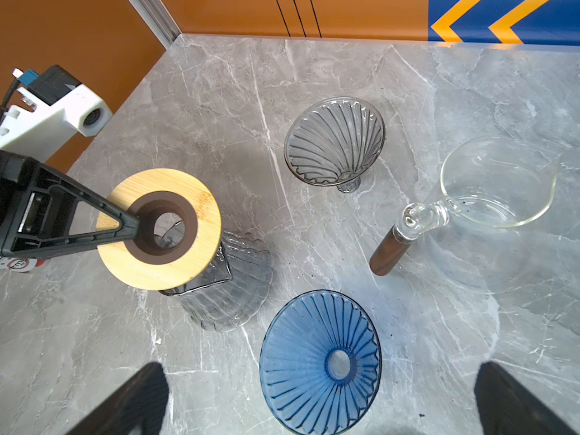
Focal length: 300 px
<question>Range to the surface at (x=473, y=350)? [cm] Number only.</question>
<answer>25.9</answer>
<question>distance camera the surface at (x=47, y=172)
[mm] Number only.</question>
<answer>251</answer>
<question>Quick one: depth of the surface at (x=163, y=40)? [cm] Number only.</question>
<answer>76.6</answer>
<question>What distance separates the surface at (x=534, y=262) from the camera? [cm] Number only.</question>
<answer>26.7</answer>
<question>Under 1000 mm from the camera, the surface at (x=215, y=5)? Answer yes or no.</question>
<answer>Yes</answer>
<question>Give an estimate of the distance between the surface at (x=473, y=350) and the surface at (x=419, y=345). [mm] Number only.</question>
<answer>46</answer>
